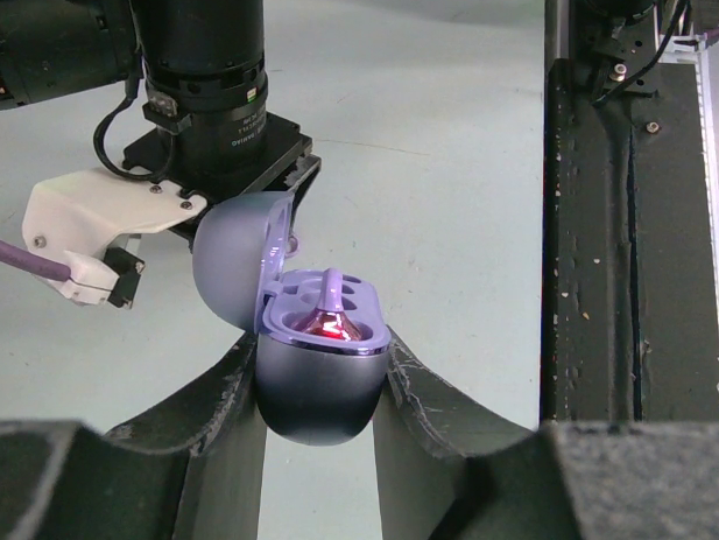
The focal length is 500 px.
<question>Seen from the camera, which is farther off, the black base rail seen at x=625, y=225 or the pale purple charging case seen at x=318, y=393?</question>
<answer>black base rail</answer>
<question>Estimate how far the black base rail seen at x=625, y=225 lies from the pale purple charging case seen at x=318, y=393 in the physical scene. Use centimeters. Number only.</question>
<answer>37.7</answer>
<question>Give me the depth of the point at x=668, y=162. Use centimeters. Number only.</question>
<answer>42.0</answer>
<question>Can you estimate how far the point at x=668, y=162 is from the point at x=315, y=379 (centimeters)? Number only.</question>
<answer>42.6</answer>
